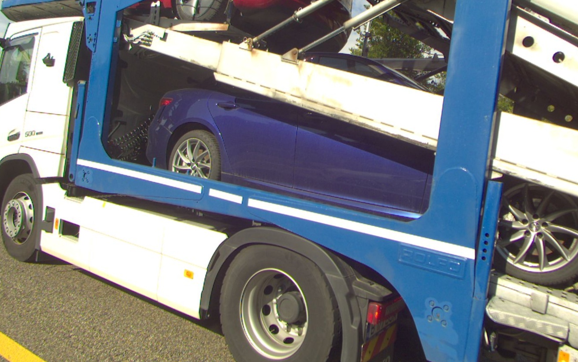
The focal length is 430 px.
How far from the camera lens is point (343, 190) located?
9.93 ft

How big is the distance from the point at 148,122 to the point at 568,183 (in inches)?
175

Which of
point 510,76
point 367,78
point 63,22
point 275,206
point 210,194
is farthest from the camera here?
point 63,22

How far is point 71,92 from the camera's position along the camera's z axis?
467 centimetres

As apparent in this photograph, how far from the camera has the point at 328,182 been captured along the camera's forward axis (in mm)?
3068

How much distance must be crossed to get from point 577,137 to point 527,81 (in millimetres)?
380

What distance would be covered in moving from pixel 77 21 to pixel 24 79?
57.2 inches

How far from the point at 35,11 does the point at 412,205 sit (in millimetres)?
5076

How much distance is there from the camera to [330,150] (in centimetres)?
310

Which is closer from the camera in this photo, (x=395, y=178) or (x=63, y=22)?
(x=395, y=178)

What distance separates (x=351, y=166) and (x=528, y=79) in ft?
4.06

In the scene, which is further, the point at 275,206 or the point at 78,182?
the point at 78,182

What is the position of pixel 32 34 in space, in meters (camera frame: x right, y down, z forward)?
(-3.03, -1.68, 5.32)

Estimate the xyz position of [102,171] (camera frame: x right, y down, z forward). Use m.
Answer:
(-1.83, -0.10, 4.42)

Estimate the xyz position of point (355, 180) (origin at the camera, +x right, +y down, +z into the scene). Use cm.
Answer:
(46, 0, 299)

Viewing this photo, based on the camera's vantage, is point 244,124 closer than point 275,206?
No

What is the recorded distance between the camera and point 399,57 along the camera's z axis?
2644 millimetres

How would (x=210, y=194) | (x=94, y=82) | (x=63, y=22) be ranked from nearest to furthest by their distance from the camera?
(x=210, y=194) < (x=94, y=82) < (x=63, y=22)

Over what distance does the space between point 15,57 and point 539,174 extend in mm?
5832

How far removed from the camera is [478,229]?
224 centimetres

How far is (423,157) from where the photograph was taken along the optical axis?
2.77 m

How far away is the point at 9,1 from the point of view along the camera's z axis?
17.7 feet

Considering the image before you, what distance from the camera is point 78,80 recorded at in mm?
4522
